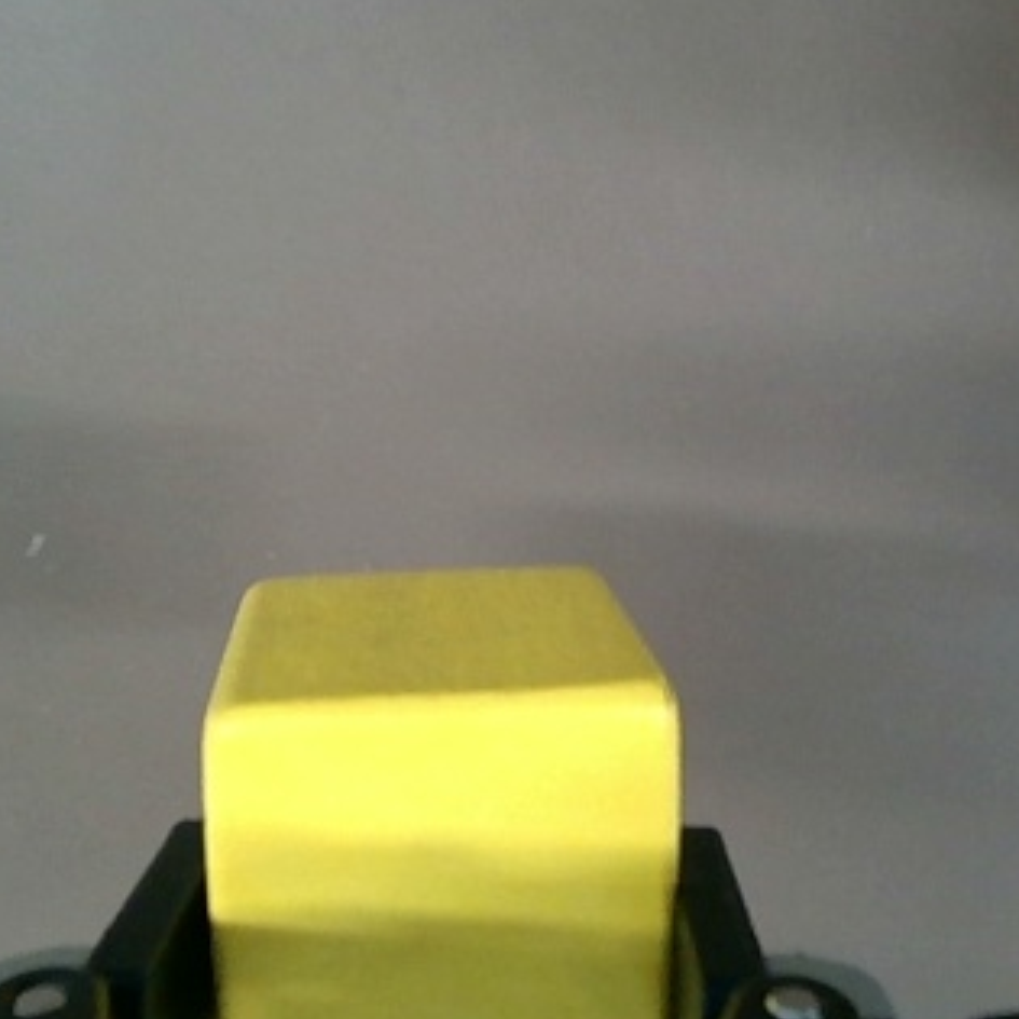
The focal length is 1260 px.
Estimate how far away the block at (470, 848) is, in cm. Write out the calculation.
True size ≈ 5.0 cm
Endpoints: (204, 861), (676, 839)
Size in the image = √((676 − 204)² + (861 − 839)²) = 473 px
Distance from the camera = focal length × true size / size in the image = 1260 × 5.0 / 473 = 13.3 cm
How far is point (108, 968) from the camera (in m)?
0.12
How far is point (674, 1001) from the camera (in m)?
0.14
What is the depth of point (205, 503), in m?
0.31
